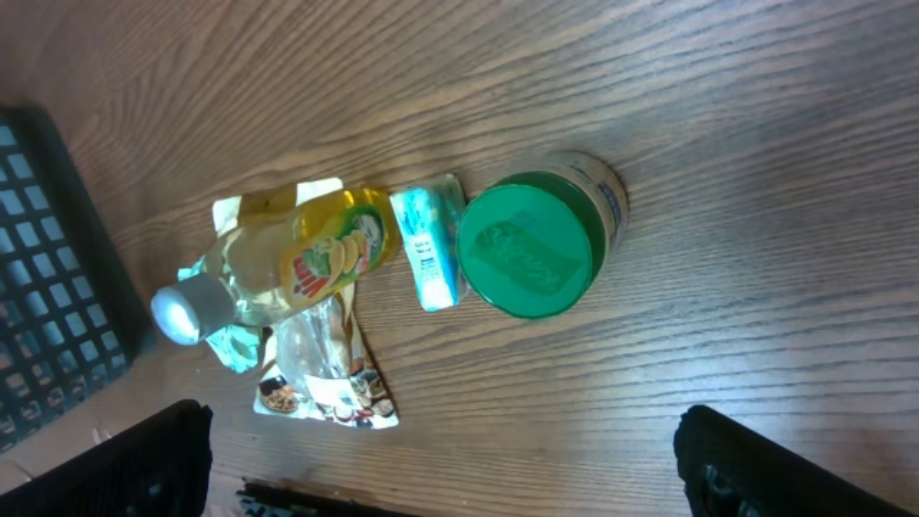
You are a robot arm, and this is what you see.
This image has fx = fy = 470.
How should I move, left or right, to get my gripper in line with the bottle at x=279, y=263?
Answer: left
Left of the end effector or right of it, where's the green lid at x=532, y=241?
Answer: That's right.
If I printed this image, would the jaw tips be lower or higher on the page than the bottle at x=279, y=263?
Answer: The jaw tips are lower in the image.
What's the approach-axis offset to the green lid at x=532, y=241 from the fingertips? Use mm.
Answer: Estimated 120 millimetres.
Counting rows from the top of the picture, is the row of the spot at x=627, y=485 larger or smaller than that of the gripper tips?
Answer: The row number is larger for the spot at x=627, y=485.
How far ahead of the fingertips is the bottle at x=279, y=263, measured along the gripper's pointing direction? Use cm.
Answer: 15.8 centimetres more.
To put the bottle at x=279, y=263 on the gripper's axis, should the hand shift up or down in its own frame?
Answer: The gripper should go down.
